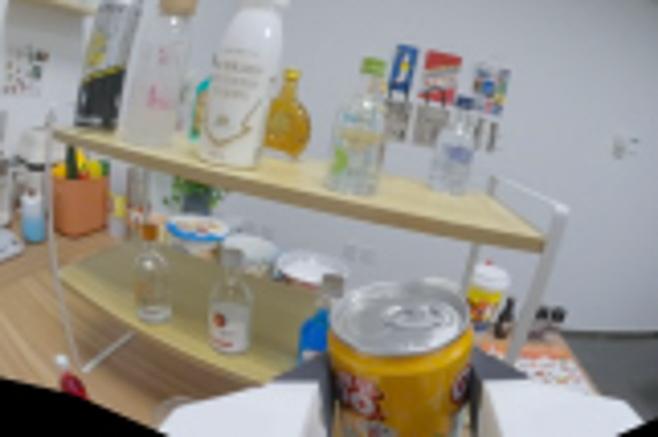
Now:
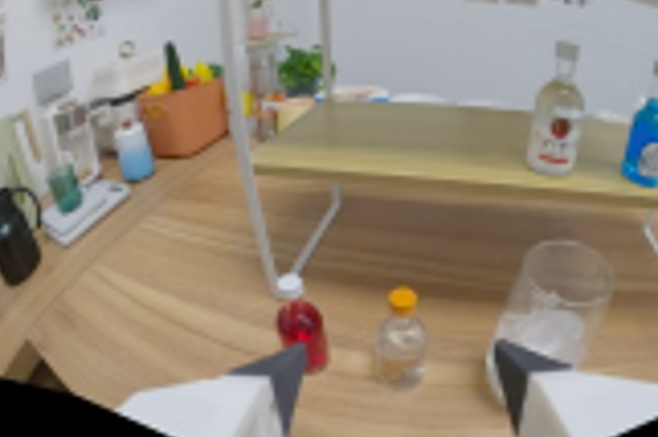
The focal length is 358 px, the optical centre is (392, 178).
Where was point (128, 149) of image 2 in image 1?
[28, 214]
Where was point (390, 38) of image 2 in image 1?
hidden
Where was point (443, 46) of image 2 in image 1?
hidden
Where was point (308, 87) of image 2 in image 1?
[202, 197]
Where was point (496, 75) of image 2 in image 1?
hidden
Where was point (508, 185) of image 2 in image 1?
[182, 351]
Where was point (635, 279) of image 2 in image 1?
out of view
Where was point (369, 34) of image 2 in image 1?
hidden
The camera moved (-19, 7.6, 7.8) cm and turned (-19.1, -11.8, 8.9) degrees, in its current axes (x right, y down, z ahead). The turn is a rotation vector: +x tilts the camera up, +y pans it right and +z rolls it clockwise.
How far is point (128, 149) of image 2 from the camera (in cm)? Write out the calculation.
Match in image 1: (28, 214)
Lens distortion: too large to triangulate
Depth ≈ 55.4 cm
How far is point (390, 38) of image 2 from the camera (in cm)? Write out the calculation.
Match in image 1: hidden, so can't triangulate
Depth ≈ 193.5 cm
